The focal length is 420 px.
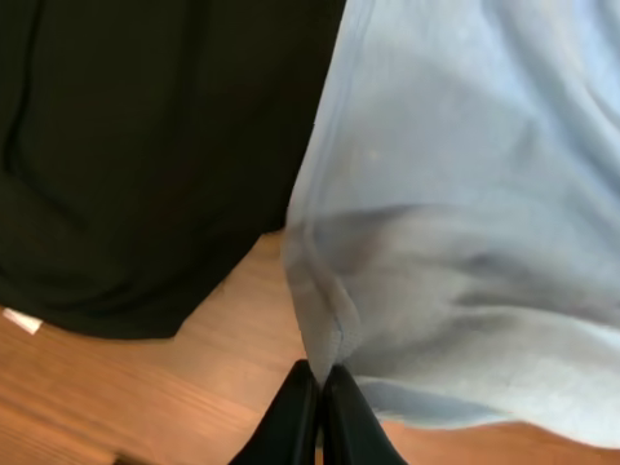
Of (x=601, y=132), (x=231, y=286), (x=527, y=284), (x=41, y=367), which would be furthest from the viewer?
(x=41, y=367)

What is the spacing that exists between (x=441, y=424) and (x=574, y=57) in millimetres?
228

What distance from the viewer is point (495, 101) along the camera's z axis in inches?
8.96

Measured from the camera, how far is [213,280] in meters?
0.271

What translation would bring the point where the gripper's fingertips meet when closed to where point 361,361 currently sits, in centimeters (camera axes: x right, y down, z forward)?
(2.9, 4.3, 15.5)

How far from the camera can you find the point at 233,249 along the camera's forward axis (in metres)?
0.263

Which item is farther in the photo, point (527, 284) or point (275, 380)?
point (275, 380)

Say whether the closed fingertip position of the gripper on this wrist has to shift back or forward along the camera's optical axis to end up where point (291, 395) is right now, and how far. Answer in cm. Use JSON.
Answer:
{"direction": "back", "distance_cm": 2.1}

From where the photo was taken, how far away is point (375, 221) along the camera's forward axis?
0.805 ft

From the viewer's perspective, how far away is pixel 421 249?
24.3cm

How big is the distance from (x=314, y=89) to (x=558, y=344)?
8.14 inches

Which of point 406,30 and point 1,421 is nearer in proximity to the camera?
point 406,30

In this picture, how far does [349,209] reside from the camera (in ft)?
0.807

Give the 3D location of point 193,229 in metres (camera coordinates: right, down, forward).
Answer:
(-0.071, -0.002, 0.258)

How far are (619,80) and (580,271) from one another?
108mm

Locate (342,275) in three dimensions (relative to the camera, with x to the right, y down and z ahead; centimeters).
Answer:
(2.0, 2.6, 25.1)

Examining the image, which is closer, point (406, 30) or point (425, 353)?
point (406, 30)

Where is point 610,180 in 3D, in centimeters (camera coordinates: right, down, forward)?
(16.9, -2.9, 22.8)

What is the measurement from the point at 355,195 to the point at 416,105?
0.198 ft

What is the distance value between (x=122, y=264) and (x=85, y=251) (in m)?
0.024

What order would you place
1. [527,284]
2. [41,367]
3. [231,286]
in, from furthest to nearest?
1. [41,367]
2. [231,286]
3. [527,284]

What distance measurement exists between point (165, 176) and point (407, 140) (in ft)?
0.464

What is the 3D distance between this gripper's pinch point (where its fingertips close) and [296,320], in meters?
0.181

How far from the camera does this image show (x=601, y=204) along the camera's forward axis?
0.232 metres

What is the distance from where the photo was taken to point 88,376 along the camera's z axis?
0.989 ft

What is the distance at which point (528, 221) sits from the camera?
23.9 cm

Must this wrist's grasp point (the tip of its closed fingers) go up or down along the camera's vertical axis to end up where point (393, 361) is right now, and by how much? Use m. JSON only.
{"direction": "down", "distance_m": 0.043}
